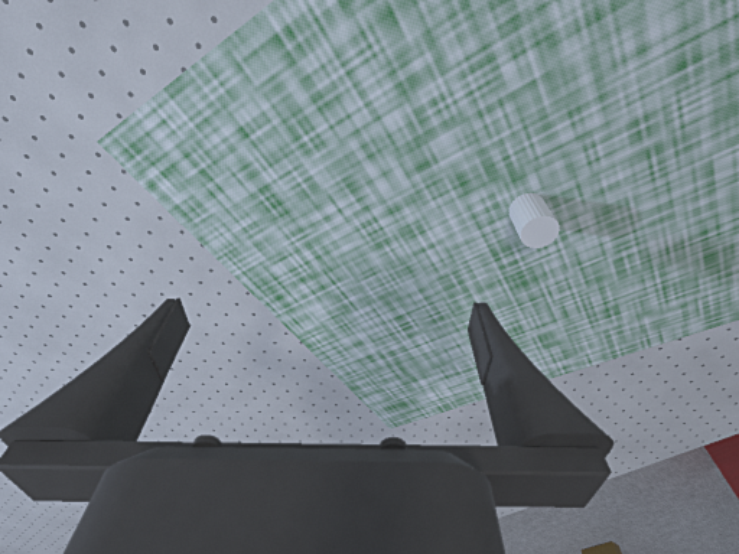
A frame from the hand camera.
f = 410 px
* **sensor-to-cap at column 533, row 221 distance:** 178 mm.
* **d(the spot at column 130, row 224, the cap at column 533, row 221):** 194 mm.
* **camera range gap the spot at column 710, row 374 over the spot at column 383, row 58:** 113 mm.
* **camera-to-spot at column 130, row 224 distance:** 209 mm.
